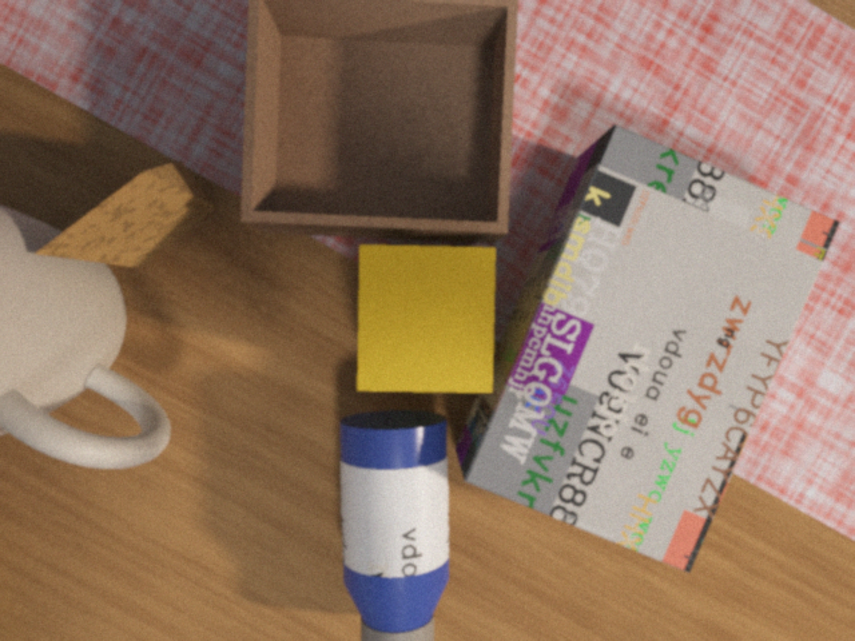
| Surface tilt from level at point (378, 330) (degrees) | 0 |
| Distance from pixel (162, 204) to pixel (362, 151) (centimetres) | 8.5 |
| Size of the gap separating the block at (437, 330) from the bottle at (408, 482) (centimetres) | 1.6 |
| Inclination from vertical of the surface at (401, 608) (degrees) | 65 |
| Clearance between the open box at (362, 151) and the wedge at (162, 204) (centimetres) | 2.2 |
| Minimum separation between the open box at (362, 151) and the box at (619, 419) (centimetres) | 1.9 |
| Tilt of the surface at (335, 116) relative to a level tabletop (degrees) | 0 |
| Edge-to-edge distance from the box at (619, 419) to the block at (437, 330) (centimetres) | 0.4 |
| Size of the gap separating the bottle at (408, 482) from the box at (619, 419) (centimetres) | 0.5 |
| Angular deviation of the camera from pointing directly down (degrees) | 2 |
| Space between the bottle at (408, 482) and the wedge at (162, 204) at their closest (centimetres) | 10.4 |
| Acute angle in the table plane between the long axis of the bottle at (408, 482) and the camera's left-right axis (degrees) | 89 |
